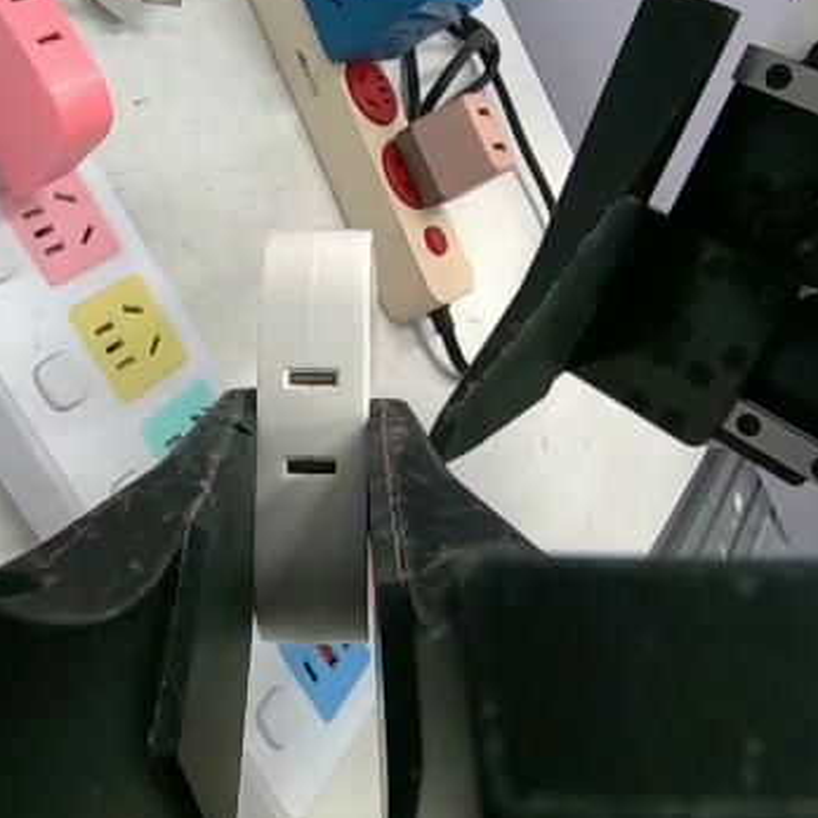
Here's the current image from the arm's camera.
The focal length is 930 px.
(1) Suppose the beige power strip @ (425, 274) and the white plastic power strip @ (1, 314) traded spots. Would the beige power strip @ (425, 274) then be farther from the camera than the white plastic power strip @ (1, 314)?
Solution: No.
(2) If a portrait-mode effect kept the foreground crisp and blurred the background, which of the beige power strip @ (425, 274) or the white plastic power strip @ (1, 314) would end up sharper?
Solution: The white plastic power strip.
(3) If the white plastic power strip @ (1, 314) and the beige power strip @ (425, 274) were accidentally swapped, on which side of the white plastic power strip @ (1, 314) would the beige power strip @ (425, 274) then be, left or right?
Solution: Left.
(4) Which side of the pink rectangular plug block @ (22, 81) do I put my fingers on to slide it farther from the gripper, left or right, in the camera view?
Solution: Right.
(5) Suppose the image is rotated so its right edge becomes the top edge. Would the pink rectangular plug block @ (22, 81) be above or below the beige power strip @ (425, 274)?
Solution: Below.
